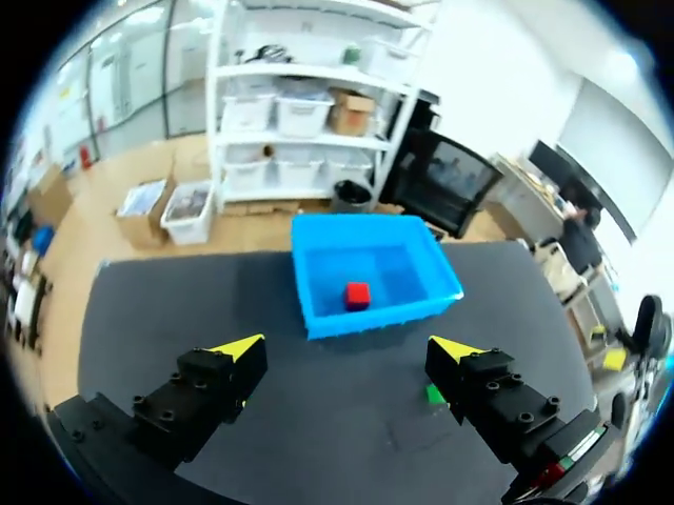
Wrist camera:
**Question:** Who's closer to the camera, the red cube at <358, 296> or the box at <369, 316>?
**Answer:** box

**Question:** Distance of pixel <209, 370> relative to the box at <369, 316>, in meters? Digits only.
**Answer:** 0.195

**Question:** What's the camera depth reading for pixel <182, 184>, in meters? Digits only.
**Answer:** 1.149

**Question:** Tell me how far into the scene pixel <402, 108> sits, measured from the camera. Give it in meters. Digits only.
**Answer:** 1.086

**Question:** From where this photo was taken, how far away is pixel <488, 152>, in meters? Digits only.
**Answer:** 1.991

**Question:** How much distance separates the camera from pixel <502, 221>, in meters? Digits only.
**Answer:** 2.351

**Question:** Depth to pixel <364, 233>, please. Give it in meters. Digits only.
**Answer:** 0.373

